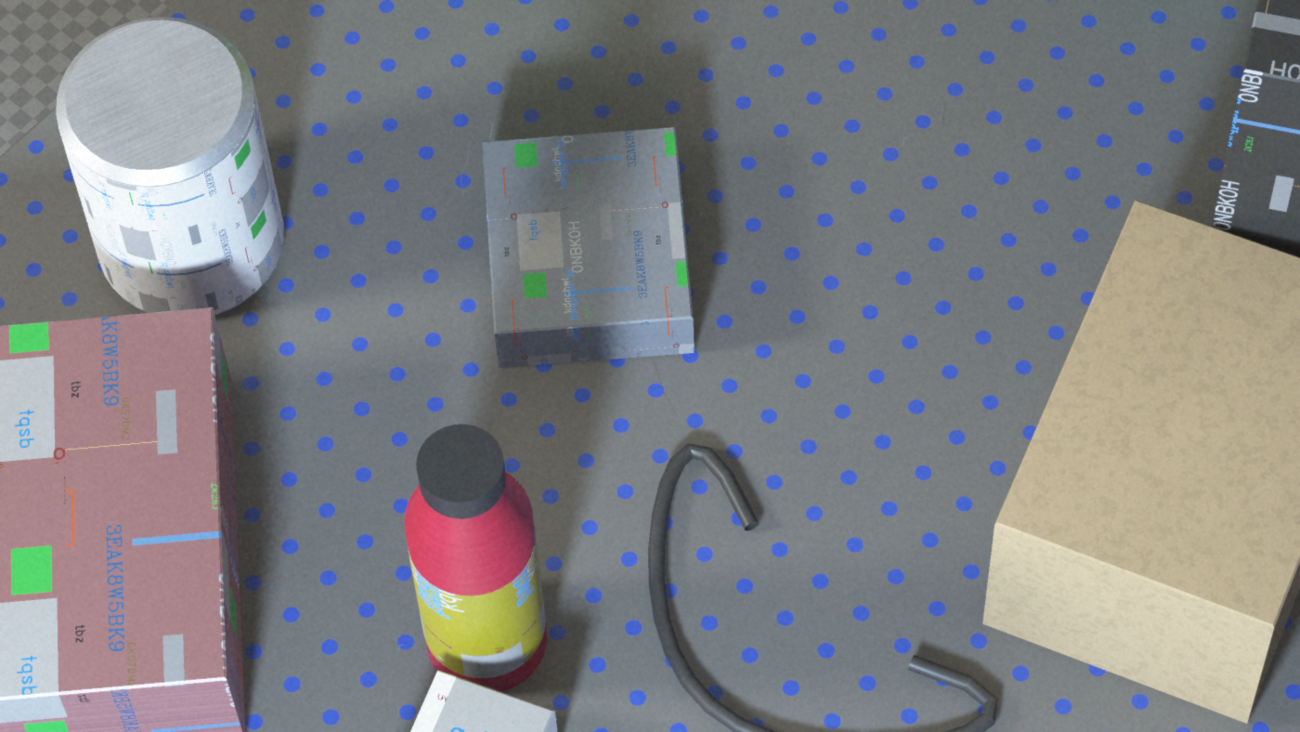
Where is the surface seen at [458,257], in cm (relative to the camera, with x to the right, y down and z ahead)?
(-7.6, -4.3, 153.0)

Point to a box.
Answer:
(587, 247)

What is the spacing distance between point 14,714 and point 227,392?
0.533 ft

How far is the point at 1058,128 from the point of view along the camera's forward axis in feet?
5.089

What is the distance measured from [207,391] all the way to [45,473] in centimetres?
6.7

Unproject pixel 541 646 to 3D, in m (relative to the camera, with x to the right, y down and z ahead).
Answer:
(-0.040, 0.104, 1.439)

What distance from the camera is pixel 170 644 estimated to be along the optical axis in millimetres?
1389

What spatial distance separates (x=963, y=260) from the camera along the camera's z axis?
1524 millimetres

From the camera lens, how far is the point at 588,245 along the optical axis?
4.914ft

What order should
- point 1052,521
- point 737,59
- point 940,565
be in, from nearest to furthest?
point 1052,521 < point 940,565 < point 737,59

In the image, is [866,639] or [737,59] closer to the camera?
[866,639]

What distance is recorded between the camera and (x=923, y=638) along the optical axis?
1447mm

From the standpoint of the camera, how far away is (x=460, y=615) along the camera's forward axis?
1380mm

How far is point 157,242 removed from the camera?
1.463 m

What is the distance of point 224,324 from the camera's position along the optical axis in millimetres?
1518

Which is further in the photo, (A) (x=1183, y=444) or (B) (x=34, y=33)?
(B) (x=34, y=33)

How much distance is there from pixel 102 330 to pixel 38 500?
0.240 feet

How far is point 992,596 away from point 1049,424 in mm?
74
